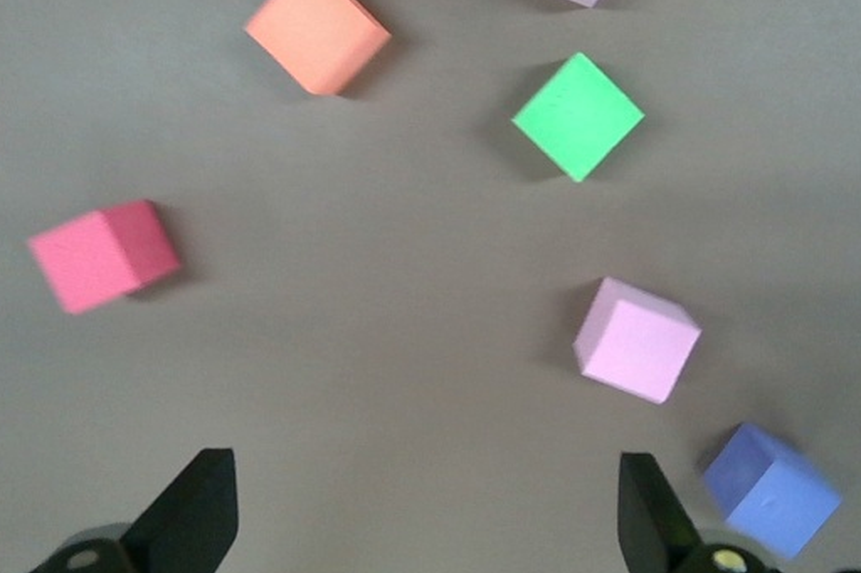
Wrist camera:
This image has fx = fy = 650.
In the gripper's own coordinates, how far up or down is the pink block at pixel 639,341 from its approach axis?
3.3 centimeters down
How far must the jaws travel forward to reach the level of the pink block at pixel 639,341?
28.8 centimeters
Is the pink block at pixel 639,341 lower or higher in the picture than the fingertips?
Higher
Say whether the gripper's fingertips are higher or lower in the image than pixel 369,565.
Higher
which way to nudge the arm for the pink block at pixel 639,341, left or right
Right
